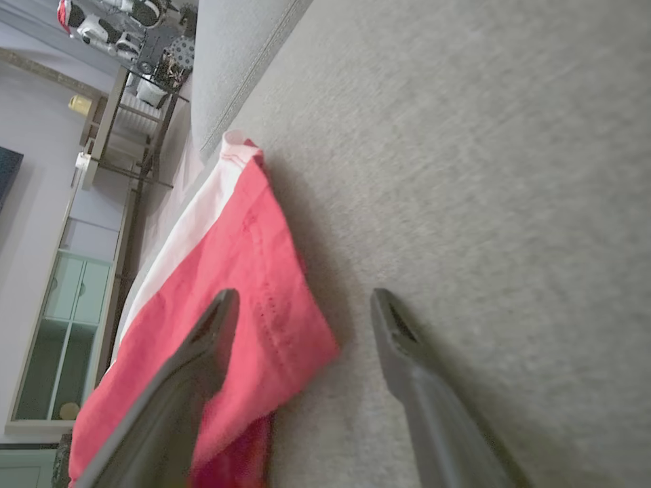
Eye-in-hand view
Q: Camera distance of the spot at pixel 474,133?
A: about 9.0 cm
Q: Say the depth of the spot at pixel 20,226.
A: about 212.1 cm
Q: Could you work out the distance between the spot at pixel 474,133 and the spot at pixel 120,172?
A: about 280.2 cm
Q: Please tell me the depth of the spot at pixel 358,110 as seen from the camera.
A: about 12.9 cm
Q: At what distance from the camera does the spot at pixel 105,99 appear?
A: about 269.4 cm
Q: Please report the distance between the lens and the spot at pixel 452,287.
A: about 8.1 cm
